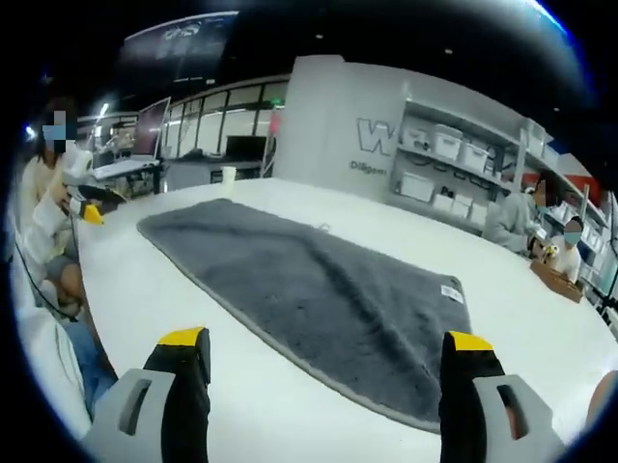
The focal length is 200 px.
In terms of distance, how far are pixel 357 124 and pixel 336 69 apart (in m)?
0.932

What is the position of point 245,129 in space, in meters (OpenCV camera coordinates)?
(-1.511, -2.245, 3.484)

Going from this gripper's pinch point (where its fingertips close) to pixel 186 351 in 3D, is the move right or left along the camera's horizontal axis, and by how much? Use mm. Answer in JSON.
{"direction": "left", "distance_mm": 74}

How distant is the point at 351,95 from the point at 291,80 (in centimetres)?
92.6

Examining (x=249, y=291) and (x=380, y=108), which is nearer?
(x=249, y=291)

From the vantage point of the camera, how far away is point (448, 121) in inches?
68.95

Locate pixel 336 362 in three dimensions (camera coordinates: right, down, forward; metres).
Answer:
(0.016, 0.120, 0.175)

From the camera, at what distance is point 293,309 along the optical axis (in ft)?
0.777

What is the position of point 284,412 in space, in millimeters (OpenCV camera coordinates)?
(-29, 140, 120)

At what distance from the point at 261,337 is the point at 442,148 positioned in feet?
7.243

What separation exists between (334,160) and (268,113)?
5.966 ft

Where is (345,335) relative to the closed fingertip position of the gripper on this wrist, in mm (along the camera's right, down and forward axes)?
(16, 51, 83)

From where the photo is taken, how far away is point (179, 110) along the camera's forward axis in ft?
12.599

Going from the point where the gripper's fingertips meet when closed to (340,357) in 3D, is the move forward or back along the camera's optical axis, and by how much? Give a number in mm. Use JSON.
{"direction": "forward", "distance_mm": 54}

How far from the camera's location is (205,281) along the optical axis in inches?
9.65

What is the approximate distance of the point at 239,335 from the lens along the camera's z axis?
18.8 centimetres

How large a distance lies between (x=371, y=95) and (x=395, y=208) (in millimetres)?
2223

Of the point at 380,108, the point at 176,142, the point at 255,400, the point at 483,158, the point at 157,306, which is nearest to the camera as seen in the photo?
the point at 255,400

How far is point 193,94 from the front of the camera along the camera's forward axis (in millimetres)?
3499

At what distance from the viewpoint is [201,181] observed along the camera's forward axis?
199.7 cm

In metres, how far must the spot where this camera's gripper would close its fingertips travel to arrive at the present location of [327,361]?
0.079

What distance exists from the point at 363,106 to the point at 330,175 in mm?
1121

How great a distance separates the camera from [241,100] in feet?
10.810

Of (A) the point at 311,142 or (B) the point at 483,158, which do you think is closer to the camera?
(B) the point at 483,158

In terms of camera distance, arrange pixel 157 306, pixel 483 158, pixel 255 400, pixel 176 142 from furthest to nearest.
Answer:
pixel 176 142 → pixel 483 158 → pixel 157 306 → pixel 255 400

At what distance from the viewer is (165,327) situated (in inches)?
6.32

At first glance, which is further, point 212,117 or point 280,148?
point 212,117
